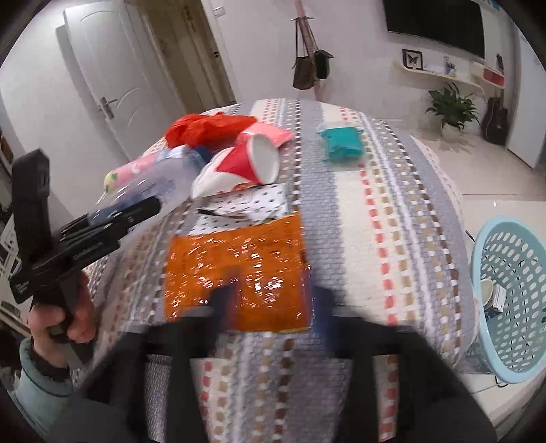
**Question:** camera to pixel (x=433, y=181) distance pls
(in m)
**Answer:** About 0.167 m.

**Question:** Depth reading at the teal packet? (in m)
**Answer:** About 0.193 m.

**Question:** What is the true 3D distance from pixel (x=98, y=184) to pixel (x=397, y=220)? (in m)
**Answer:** About 1.668 m.

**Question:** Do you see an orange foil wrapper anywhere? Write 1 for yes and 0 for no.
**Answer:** 1

